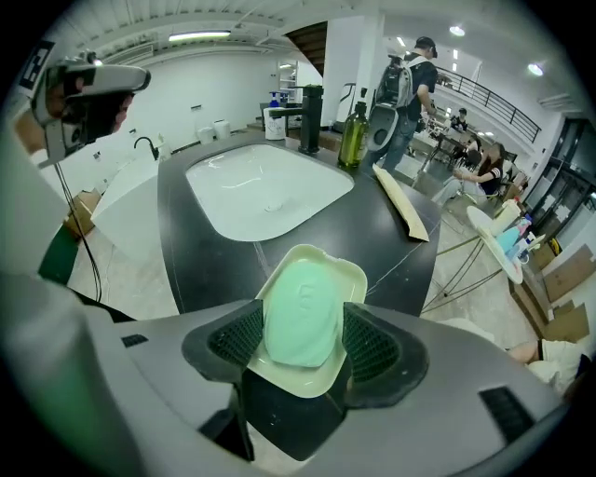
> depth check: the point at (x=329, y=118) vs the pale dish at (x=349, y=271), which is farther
Depth comparison of the point at (x=329, y=118) and the pale dish at (x=349, y=271): the farther is the point at (x=329, y=118).
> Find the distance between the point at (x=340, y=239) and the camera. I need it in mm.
The point at (x=340, y=239) is at a depth of 184 mm.
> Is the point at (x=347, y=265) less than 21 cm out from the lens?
yes
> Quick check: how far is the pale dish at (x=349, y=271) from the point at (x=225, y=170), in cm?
The real-world distance between the pale dish at (x=349, y=271) and the point at (x=225, y=170) is approximately 34.4 cm.
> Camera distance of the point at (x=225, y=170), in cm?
The camera is separated from the point at (x=225, y=170) by 30.5 cm.
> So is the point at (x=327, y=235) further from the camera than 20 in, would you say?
no
